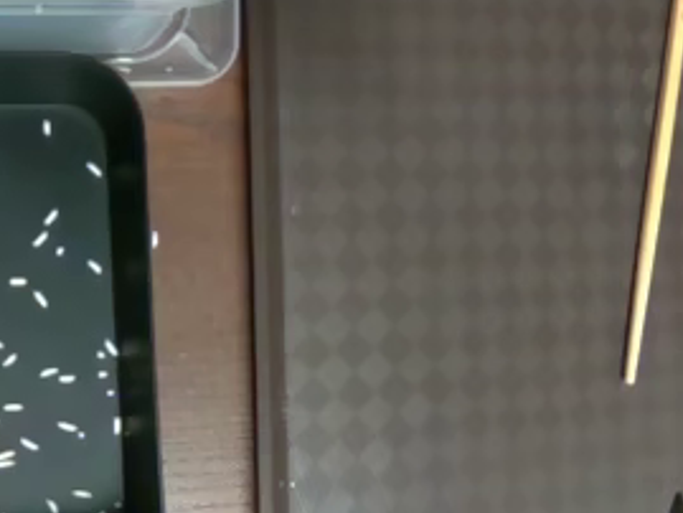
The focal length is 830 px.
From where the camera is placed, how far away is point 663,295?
1.258 ft

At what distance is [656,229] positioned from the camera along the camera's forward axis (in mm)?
383

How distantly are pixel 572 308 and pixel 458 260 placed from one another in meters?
0.059

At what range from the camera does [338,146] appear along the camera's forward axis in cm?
33.2

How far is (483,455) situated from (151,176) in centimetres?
18.0

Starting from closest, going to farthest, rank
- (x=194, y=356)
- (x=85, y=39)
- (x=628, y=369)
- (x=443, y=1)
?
1. (x=85, y=39)
2. (x=194, y=356)
3. (x=443, y=1)
4. (x=628, y=369)

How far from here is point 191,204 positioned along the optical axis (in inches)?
12.30

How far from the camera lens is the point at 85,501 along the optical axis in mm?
298

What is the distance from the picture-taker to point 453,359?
0.348m

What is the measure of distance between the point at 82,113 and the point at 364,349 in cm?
14.2

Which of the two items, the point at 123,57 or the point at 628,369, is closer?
the point at 123,57

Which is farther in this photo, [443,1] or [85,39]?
[443,1]

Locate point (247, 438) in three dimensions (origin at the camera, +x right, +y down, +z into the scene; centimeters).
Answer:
(-3.7, 7.0, 31.9)

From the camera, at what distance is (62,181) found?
0.296m

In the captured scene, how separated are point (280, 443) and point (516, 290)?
0.394 feet

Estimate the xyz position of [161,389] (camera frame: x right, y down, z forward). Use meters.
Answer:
(-0.068, 0.050, 0.308)

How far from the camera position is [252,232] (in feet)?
1.048

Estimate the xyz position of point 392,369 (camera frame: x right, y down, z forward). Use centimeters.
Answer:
(2.0, 4.6, 33.8)

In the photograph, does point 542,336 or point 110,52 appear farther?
point 542,336

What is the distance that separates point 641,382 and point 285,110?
0.661 ft

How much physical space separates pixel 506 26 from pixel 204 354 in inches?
7.44

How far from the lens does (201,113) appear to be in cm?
31.4

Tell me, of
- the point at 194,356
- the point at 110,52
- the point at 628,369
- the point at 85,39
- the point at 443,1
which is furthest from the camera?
the point at 628,369
